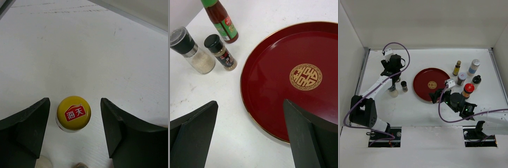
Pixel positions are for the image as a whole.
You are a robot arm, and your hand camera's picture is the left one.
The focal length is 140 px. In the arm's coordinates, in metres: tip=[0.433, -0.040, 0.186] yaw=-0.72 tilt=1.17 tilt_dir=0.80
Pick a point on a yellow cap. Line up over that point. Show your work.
Yellow cap: pixel (73, 114)
Where the gripper would land: (74, 101)
Gap right in the picture ≈ -0.002 m
Gap up in the picture ≈ -0.015 m
Picture right, in the arm's axes = (cos(yaw), sin(yaw)) = (cos(-0.72), sin(-0.72)) = (0.752, -0.659)
Picture up, in the arm's axes = (-sin(yaw), cos(yaw)) = (0.659, 0.752)
Move = gap right × picture right + gap up × picture up = -0.002 × (0.752, -0.659) + (-0.015) × (0.659, 0.752) = (-0.011, -0.010) m
Target = tip + move = (0.433, -0.040) + (-0.011, -0.010) = (0.422, -0.050) m
Length of the move = √((-0.011)² + (-0.010)²) = 0.015 m
Lined up before moving (within 0.02 m)? 0.015 < 0.02, so yes
